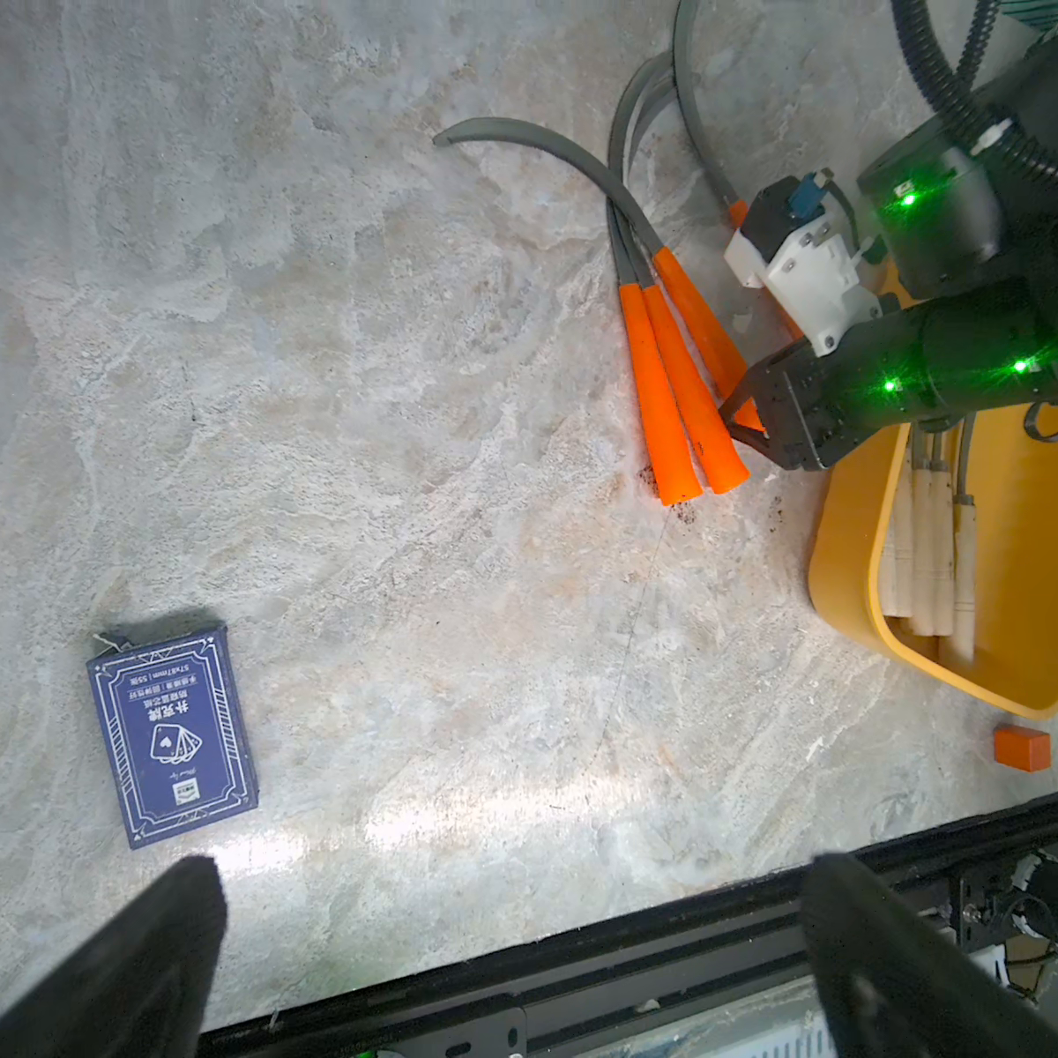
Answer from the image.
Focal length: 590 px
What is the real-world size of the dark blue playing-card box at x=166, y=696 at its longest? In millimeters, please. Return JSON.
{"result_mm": 89}
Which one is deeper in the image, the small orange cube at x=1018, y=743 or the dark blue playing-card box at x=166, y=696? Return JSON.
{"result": "small orange cube"}
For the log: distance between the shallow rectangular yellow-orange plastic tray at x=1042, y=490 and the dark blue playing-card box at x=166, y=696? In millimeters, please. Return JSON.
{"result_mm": 704}
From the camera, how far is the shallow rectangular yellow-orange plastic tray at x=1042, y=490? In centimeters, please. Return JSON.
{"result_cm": 54}
